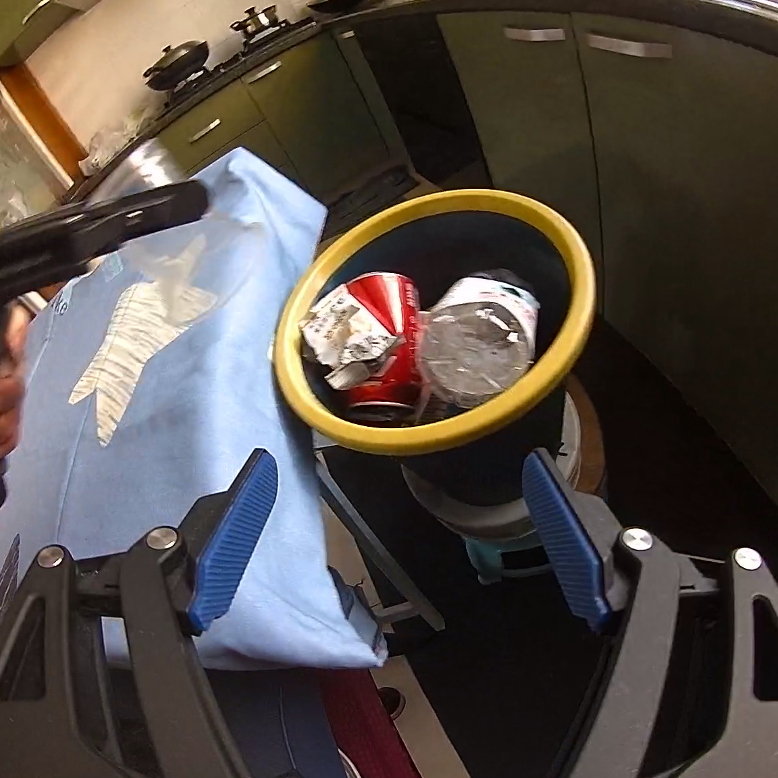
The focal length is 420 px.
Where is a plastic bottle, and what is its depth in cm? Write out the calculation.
Location: (478, 342)
Edges: (418, 348), (535, 339)
Span in the image = sqrt((535 - 418)^2 + (348 - 339)^2) = 117 px
True span ≈ 6.4 cm
Depth = focal length * true span / span in the image = 420 * 6.4 / 117 = 23.0 cm
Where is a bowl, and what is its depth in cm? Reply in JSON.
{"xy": [215, 267], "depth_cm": 31.7}
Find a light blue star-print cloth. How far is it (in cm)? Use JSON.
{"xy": [188, 396], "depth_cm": 22.6}
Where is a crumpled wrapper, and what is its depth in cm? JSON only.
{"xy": [340, 331], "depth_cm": 29.3}
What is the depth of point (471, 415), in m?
0.20
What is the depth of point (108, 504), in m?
0.20
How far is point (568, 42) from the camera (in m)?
0.41
